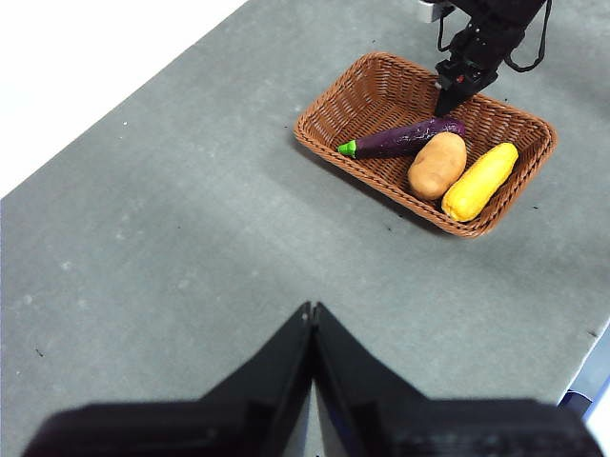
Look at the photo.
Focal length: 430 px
Question: What distance separates the spot at pixel (182, 240) from the camera, in inches?
Answer: 24.0

Question: What distance separates the desk @ (191, 248) from the camera, in inches?
Answer: 23.7

Question: What distance separates the spot at pixel (108, 149) from the camera, in inches?
Answer: 28.4

Question: What distance separates the basket @ (326, 113) from the camera, in inches?
Answer: 24.3

Question: What distance separates the spot at pixel (95, 354) from the camera, in inches?
Answer: 21.5

Question: What distance separates the spot at pixel (251, 299) from the camera, in inches?
Answer: 21.6

